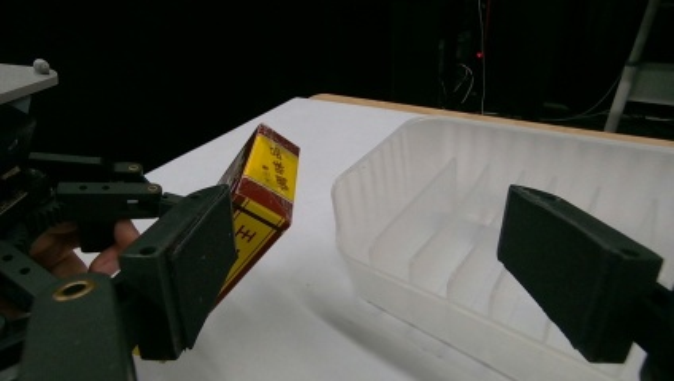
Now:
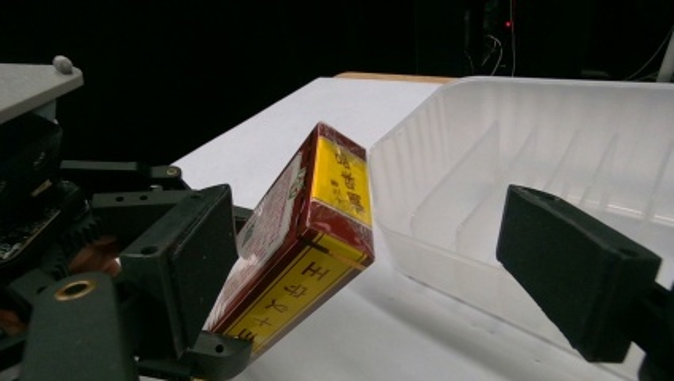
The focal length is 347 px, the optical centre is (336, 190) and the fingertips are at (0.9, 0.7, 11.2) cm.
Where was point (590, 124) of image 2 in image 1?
[534, 166]
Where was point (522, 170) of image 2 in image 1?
[476, 202]
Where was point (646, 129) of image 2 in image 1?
[579, 174]
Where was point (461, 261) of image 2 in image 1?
[413, 290]
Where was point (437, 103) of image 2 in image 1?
[401, 138]
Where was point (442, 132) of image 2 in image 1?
[405, 164]
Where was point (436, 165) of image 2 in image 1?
[397, 196]
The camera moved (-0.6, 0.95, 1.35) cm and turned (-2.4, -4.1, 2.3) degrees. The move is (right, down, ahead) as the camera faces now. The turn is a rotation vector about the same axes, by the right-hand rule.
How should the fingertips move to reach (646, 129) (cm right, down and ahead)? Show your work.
In image 1: (579, 174)
Lens distortion: small
Corrected for the turn = (579, 174) rotated by (2.4, 4.1, -2.3) degrees = (618, 147)
Shift in x = 618 - 646 = -28 px
Pixels from centre = 618 - 336 = 282 px
Depth = (focal length * move right - pixels from centre * move ahead) / shift = (347 * (-0.6) - 282 * 1.35) / (-28) = (-208.2 - 380.7) / (-28) = -588.9 / (-28) = 21.0 cm
Right of the camera ~ 19.0 cm
Down from the camera ~ -3.7 cm
Offset = (right, down, depth) - fingertips = (19.0, -3.7, 21.0) - (0.9, 0.7, 11.2) = (18.1, -4.4, 9.8) cm
Is that point where the fingertips would close? no
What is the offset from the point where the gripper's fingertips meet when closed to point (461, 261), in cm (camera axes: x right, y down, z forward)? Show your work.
In image 1: (413, 290)
Lens distortion: small
Corrected for the turn = (413, 290) rotated by (2.4, 4.1, -2.3) degrees = (442, 272)
Shift in x = 442 - 461 = -19 px
Pixels from centre = 442 - 336 = 106 px
Depth = (focal length * move right - pixels from centre * move ahead) / shift = (347 * (-0.6) - 106 * 1.35) / (-19) = (-208.2 - 143.1) / (-19) = -351.3 / (-19) = 18.5 cm
Right of the camera = (x - centre x) * depth / focal length = (461 - 336) * 18.5 / 347 = 6.7 cm
Down from the camera = (y - centre y) * depth / focal length = (261 - 190) * 18.5 / 347 = 3.8 cm
Offset = (right, down, depth) - fingertips = (6.7, 3.8, 18.5) - (0.9, 0.7, 11.2) = (5.8, 3.1, 7.3) cm
Is that point where the fingertips would close? no
